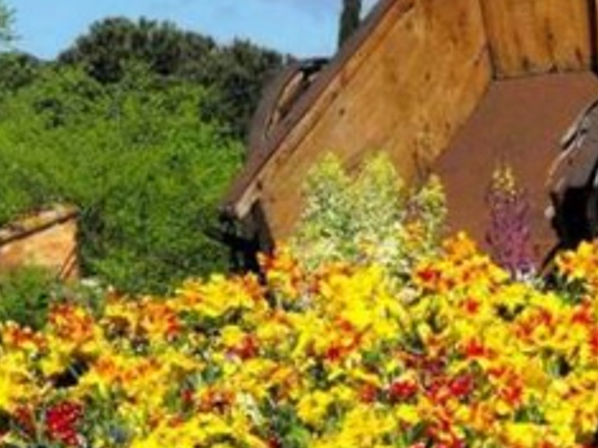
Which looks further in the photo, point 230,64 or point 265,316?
point 230,64

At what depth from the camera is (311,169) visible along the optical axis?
40.3ft

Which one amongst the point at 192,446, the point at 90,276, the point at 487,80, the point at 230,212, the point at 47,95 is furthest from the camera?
the point at 47,95

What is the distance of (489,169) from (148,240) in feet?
41.1

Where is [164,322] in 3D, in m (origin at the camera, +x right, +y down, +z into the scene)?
(-0.50, 0.36, 9.42)

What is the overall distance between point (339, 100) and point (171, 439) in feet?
15.0

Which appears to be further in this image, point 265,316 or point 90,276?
point 90,276

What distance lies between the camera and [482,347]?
8599 millimetres

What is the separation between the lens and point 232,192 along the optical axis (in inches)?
471

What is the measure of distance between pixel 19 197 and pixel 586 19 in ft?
43.0

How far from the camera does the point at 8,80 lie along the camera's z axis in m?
37.5

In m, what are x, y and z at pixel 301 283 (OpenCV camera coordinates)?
(0.01, 0.24, 10.14)

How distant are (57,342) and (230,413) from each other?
103 centimetres

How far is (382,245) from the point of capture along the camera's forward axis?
11.3 m

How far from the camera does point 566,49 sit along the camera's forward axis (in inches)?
558

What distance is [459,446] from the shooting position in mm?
8196

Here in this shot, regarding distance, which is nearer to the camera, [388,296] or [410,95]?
[388,296]

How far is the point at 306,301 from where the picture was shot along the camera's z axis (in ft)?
32.9

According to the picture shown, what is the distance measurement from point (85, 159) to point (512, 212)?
1475cm

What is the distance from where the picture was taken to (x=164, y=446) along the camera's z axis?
8380 mm

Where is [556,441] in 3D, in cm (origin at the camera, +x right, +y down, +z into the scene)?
(82, 69, 811)

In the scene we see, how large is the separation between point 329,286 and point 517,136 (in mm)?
4880

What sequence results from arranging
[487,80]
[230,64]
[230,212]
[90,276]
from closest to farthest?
[230,212]
[487,80]
[90,276]
[230,64]
